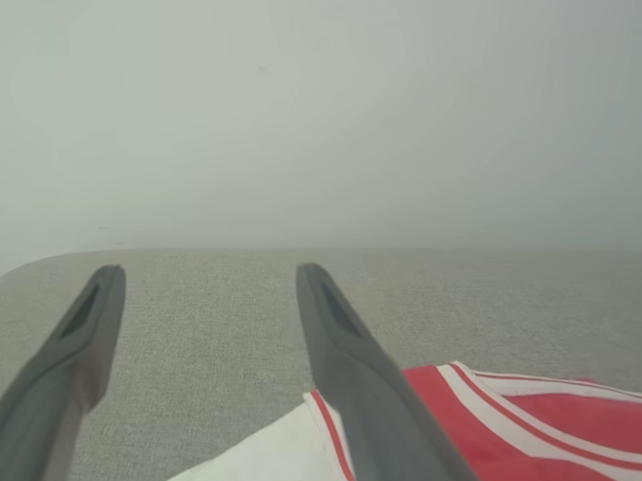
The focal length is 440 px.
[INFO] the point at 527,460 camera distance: 228 mm
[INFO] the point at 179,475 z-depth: 217 mm
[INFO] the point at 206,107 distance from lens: 586 mm
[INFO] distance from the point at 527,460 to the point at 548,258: 279 mm
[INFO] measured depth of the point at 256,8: 535 mm
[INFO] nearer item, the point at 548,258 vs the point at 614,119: the point at 548,258
